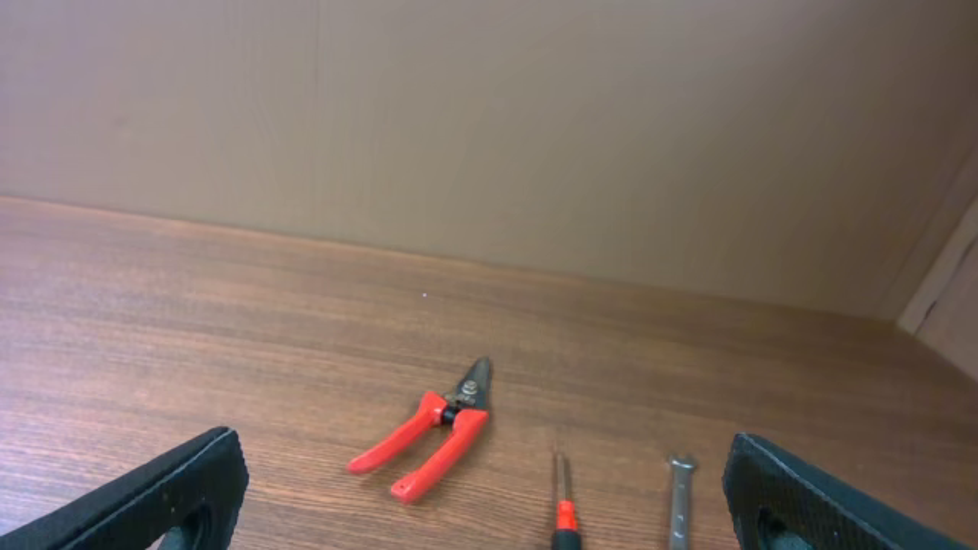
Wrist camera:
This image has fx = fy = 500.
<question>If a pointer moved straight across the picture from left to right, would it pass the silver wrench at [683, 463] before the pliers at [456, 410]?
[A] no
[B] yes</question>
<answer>A</answer>
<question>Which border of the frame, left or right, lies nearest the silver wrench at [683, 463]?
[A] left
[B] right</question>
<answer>B</answer>
